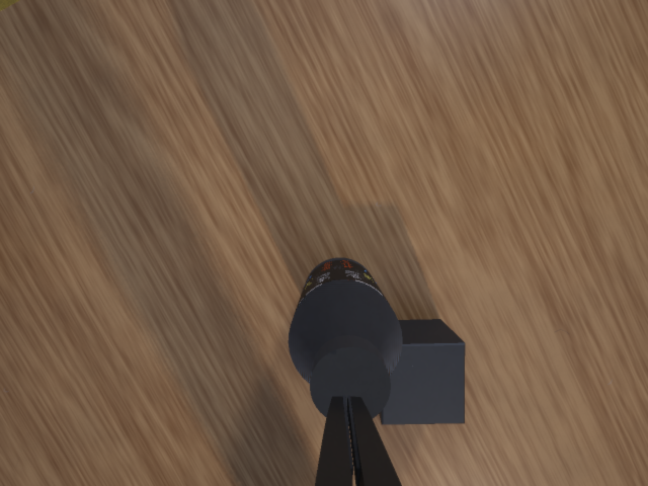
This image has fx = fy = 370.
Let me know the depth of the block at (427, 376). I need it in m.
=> 0.238 metres
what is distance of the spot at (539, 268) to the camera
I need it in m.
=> 0.285 metres
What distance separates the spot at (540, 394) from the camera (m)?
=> 0.294 metres
